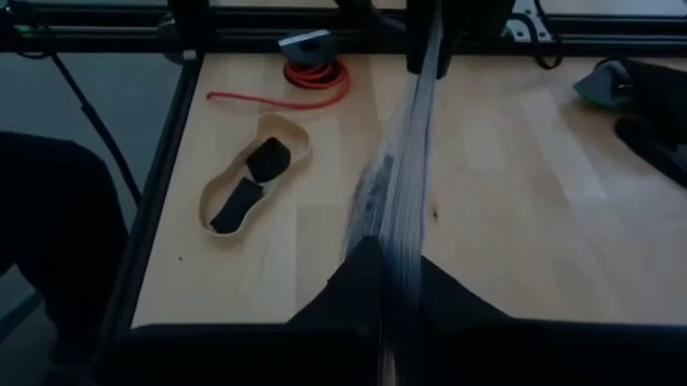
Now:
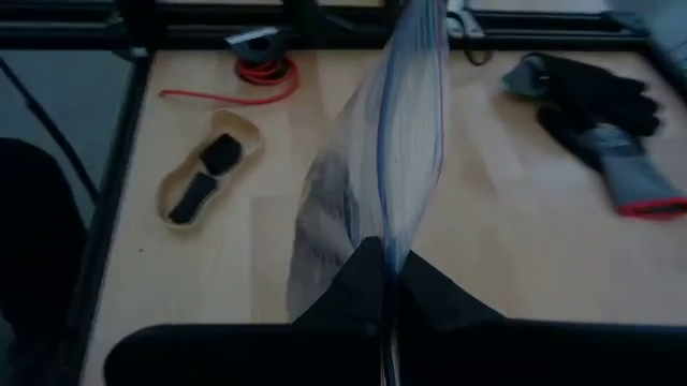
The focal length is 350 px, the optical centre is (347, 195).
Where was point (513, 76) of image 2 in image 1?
[587, 84]
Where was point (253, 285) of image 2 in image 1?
[298, 304]
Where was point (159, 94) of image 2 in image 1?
[206, 97]
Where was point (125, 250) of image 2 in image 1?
[164, 257]
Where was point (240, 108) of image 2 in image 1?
[289, 113]
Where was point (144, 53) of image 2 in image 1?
[193, 56]
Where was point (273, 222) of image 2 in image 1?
[320, 235]
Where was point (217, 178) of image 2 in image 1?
[262, 185]
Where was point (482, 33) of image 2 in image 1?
[552, 38]
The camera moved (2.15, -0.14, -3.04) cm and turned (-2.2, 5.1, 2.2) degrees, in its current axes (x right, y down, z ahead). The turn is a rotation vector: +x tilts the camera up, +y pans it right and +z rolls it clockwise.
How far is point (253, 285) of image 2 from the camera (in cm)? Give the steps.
Match in image 1: (298, 304)
Lens distortion: small
Corrected for the turn = (298, 304) rotated by (2.2, -5.1, -2.2) degrees = (271, 293)
Parallax in x = 271 - 253 = 18 px
Pixels from centre = 271 - 347 = -76 px
Depth = (focal length * move right - pixels from centre * move ahead) / parallax = (350 * 2.15 - (-76) * (-3.04)) / 18 = (752.5 - 231.04) / 18 = 521.46 / 18 = 29.0 cm
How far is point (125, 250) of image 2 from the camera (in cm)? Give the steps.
Match in image 1: (164, 257)
Lens distortion: small
Corrected for the turn = (164, 257) rotated by (2.2, -5.1, -2.2) degrees = (126, 254)
Parallax in y = 254 - 250 = 4 px, too small to triangulate
Estimated depth: about 30.0 cm
